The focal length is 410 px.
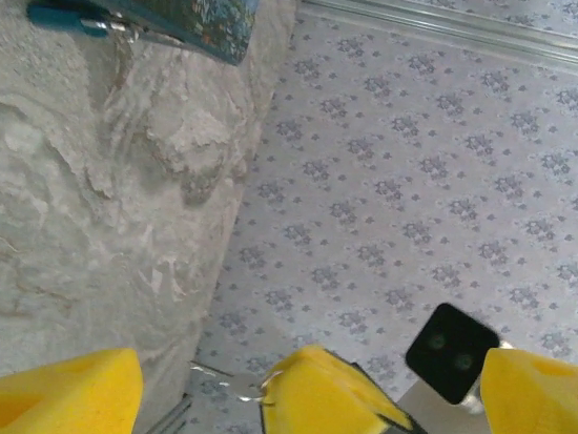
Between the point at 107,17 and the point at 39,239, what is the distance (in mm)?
133

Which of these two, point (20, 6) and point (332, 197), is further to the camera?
point (332, 197)

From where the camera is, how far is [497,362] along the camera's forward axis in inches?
3.33

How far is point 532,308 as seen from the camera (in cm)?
66.0

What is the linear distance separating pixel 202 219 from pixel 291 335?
0.29 meters

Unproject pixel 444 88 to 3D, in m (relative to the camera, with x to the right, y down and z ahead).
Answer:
(0.272, -0.225, 0.710)

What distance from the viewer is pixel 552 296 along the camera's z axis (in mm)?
658

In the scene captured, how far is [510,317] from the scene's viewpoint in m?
0.66

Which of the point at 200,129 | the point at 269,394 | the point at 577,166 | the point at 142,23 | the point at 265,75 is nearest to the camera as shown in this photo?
the point at 269,394

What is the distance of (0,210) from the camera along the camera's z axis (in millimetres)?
211

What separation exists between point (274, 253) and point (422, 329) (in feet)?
1.66

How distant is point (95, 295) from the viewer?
1.044 ft

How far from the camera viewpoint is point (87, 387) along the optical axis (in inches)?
2.94

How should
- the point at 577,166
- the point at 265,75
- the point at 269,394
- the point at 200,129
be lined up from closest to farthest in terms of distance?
the point at 269,394
the point at 200,129
the point at 265,75
the point at 577,166

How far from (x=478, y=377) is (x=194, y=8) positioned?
0.22m

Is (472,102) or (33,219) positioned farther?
(472,102)

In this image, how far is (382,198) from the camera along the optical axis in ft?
2.31

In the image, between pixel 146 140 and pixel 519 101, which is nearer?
pixel 146 140

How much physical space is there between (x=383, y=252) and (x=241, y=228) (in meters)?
0.25

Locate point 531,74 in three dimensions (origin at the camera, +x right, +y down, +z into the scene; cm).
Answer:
(42.2, -24.9, 69.6)

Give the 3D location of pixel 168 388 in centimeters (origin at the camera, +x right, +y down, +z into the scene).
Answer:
(-16.0, 22.9, 55.4)

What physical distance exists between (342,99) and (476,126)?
0.24 metres

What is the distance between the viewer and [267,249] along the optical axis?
0.72 m
